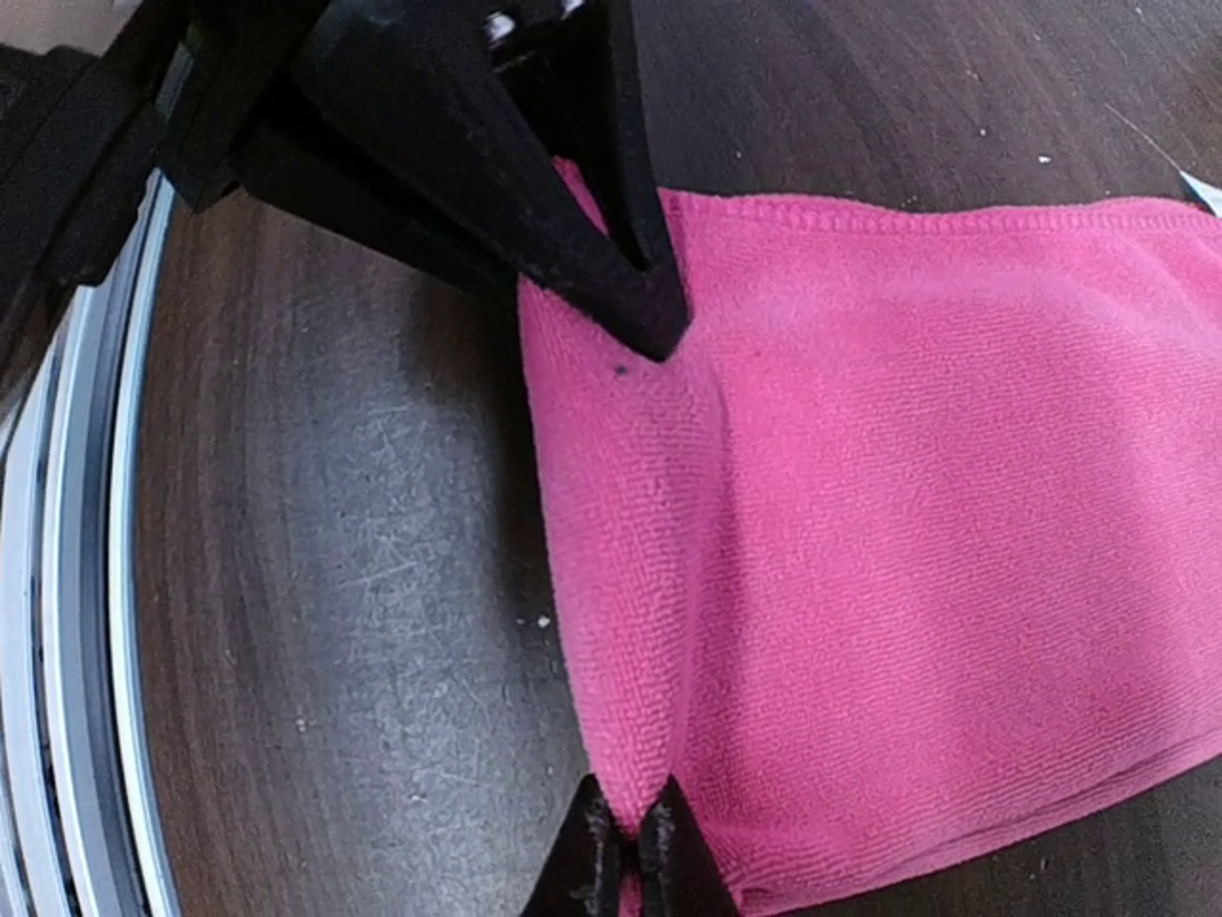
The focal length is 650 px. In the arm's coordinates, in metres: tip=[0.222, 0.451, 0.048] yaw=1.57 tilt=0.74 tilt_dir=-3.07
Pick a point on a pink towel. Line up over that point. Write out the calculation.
Pink towel: pixel (888, 545)
Where the gripper would land: (630, 801)
Offset right in the image ≈ 0.052 m
Offset up in the image ≈ 0.043 m
Image right, in the arm's axes = (cos(yaw), sin(yaw)) = (cos(1.57), sin(1.57)) = (0.001, 1.000)
Image up, in the arm's axes = (-sin(yaw), cos(yaw)) = (-1.000, 0.001)
Move = offset right × image right + offset up × image up = 0.052 × (0.001, 1.000) + 0.043 × (-1.000, 0.001) = (-0.043, 0.052) m
Goal = tip + move = (0.222, 0.451) + (-0.043, 0.052) = (0.179, 0.503) m
Distance to move = √((-0.043)² + 0.052²) = 0.067 m
Lined up to begin with (within 0.02 m)? 0.067 ≥ 0.02, so no
